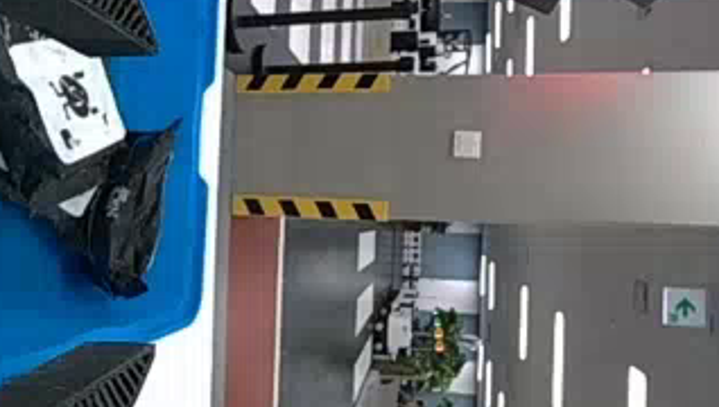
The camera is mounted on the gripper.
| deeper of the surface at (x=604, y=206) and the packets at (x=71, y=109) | surface at (x=604, y=206) |
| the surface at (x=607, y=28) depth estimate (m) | 4.52 |
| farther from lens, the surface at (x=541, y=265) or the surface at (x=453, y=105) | surface at (x=541, y=265) |
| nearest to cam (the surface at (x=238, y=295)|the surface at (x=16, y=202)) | surface at (x=16, y=202) |
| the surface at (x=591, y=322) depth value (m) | 4.71 |
